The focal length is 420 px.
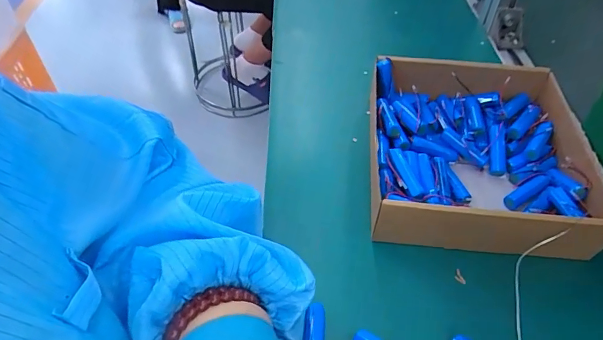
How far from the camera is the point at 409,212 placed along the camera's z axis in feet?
1.068

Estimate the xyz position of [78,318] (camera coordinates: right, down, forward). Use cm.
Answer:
(-10.1, 6.8, 19.6)

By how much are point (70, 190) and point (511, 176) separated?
1.210 feet

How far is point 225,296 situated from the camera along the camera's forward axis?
21.4cm

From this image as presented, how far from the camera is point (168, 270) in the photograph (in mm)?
200

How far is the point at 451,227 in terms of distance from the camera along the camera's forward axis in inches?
13.16

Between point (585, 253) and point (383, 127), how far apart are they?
198 millimetres

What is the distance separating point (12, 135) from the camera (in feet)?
0.704

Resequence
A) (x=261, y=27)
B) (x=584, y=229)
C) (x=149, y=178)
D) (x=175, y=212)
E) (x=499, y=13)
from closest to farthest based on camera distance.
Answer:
(x=175, y=212) → (x=149, y=178) → (x=584, y=229) → (x=499, y=13) → (x=261, y=27)

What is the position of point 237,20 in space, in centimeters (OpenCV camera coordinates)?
(-22.5, -52.7, 150.0)

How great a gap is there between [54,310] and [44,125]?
0.337 ft

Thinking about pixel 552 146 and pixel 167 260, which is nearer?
pixel 167 260

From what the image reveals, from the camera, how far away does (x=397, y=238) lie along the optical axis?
35.4cm

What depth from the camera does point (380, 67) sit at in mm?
442

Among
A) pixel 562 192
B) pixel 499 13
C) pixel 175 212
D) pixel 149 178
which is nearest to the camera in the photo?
pixel 175 212

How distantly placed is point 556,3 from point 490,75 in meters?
0.292

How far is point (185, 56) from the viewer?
219.7 cm

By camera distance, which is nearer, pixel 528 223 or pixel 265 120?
pixel 528 223

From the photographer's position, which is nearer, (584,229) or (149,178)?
(149,178)

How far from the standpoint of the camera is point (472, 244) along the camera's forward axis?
1.143 ft

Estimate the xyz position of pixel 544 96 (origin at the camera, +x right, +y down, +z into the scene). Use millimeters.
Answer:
(253, -76, 431)

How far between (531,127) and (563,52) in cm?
42.2

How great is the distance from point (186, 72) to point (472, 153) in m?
2.111
